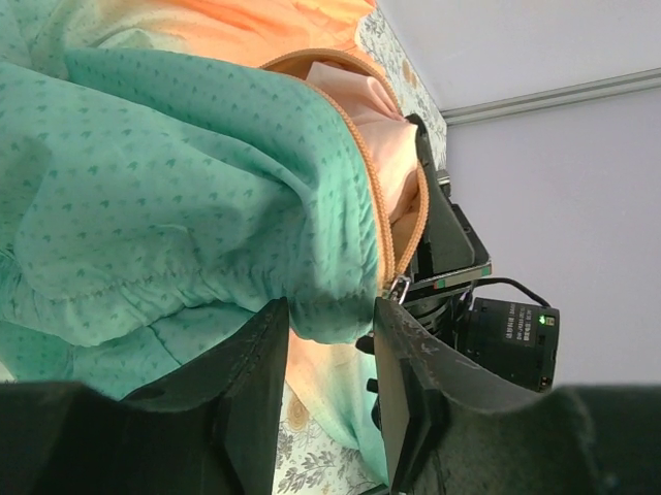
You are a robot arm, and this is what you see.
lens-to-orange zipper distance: 14.1 cm
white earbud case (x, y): white earbud case not found
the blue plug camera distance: blue plug not visible
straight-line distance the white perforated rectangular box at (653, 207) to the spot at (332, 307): no white perforated rectangular box visible
